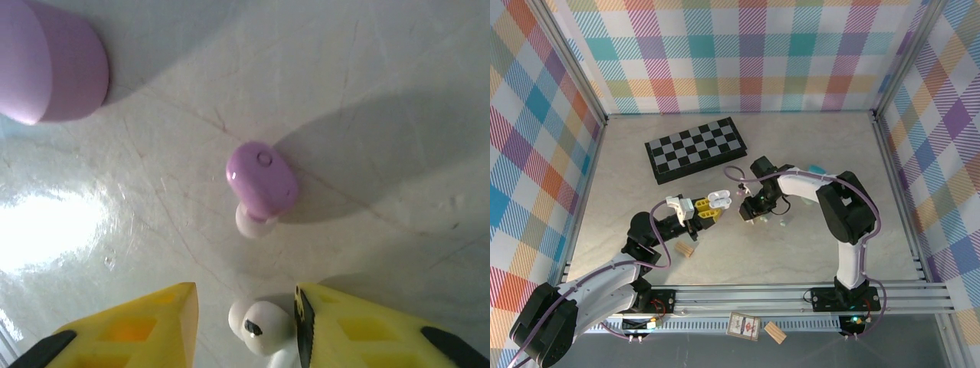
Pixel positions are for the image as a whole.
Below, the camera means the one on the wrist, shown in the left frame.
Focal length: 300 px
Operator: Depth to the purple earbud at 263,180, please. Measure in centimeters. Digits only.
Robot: 7.6
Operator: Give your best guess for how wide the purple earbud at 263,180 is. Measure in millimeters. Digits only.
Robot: 16
